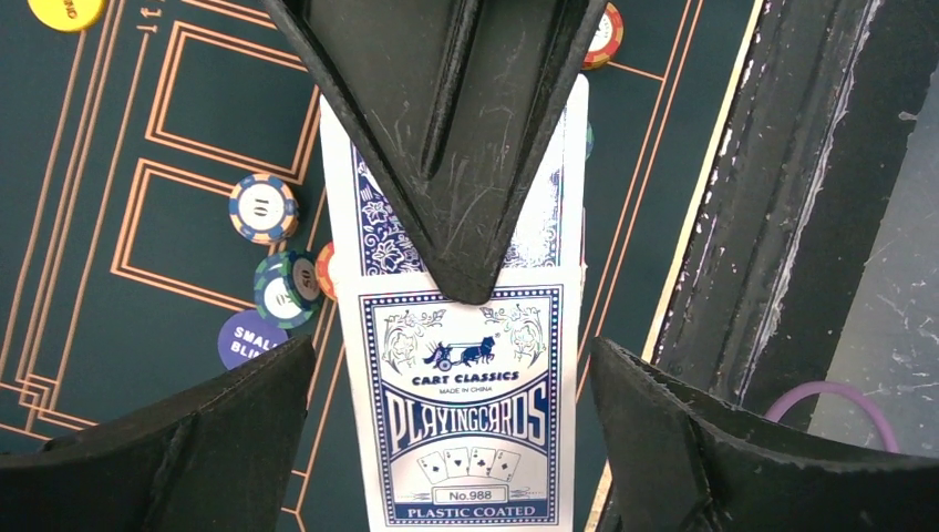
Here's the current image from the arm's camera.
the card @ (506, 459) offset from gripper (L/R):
right 0.016 m
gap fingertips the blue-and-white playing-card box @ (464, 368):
0.019 m
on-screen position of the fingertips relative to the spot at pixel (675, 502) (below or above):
above
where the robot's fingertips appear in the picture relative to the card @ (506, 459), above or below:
above
